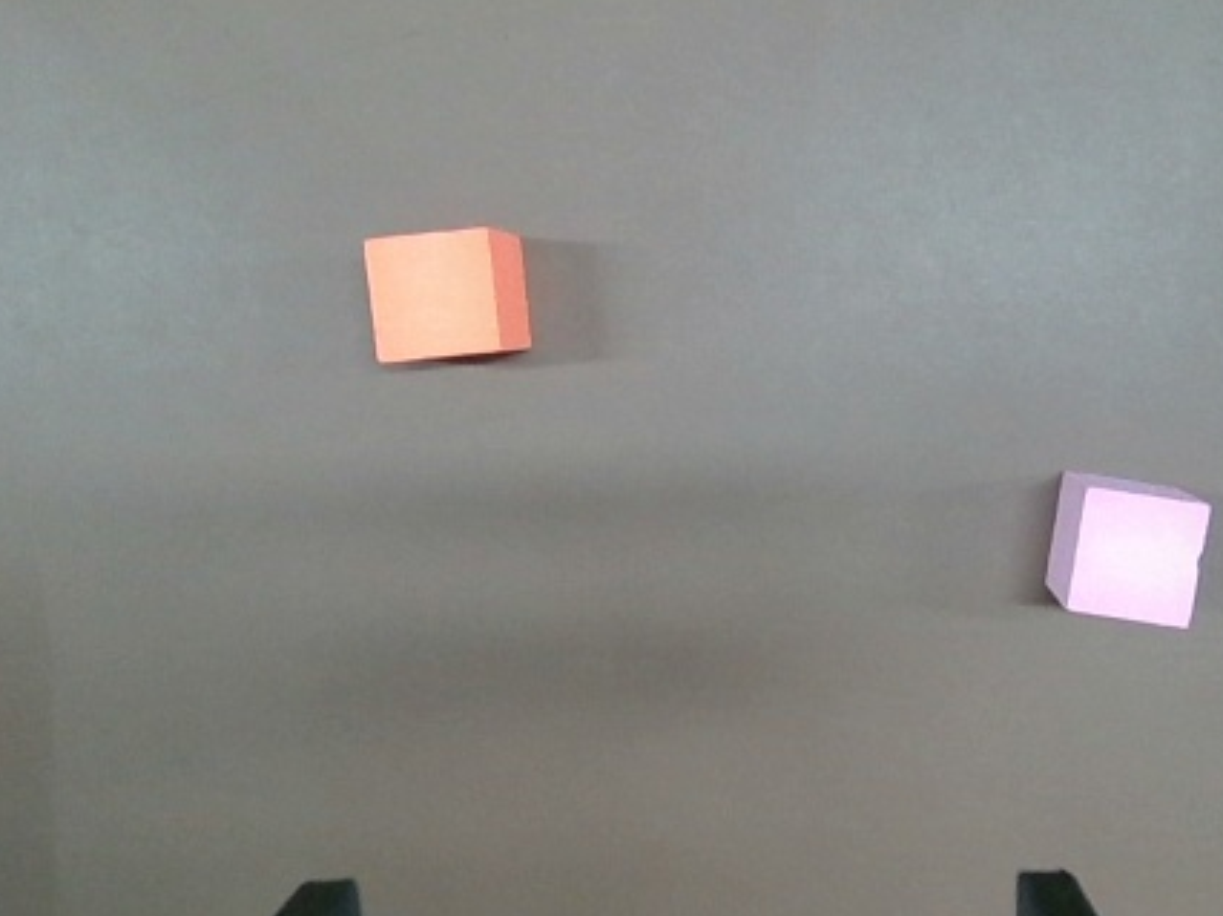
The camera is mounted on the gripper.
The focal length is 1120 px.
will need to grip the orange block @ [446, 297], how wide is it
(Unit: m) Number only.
0.075
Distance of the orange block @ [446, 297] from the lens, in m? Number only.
0.532
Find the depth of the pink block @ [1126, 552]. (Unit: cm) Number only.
52.9
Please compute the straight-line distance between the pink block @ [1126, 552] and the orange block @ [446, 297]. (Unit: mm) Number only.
347
